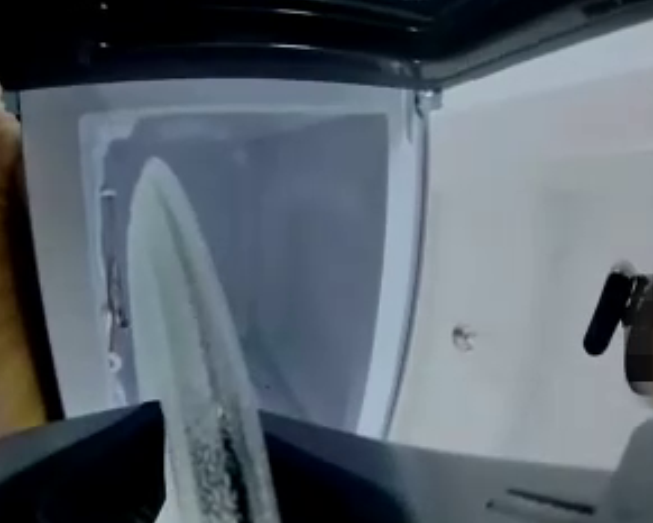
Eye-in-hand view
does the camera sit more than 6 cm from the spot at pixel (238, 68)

Yes.

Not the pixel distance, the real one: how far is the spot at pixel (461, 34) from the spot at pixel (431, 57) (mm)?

18 mm.

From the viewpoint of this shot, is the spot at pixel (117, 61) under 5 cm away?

No.

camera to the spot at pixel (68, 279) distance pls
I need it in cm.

13.2 cm.

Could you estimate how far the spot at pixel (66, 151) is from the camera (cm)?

11.6 cm.

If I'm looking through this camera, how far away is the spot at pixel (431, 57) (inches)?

6.4 in.

